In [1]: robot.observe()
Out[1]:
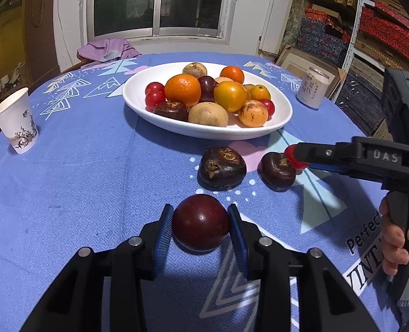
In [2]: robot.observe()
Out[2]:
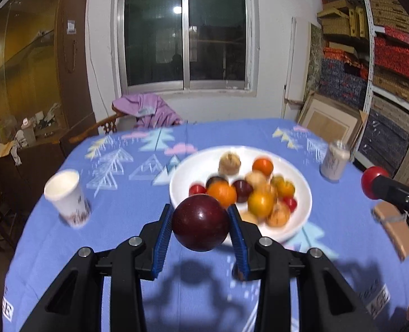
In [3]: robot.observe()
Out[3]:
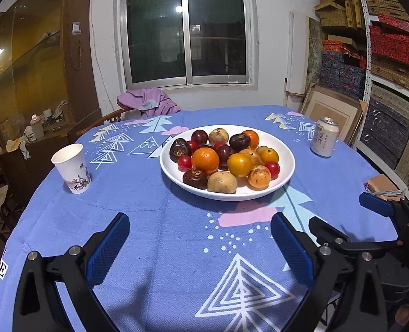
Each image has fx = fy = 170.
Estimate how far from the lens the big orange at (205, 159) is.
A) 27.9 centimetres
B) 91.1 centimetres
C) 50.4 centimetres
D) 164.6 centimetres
A

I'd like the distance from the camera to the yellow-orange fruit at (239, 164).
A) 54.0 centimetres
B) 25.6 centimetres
B

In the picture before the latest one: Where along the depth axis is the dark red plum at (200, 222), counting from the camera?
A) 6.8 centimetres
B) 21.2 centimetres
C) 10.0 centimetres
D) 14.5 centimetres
C

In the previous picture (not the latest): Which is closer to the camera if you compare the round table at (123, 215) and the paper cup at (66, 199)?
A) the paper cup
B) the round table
A

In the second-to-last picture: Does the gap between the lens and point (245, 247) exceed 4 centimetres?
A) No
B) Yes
B

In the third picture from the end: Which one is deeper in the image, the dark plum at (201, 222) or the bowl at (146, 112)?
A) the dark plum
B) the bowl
B

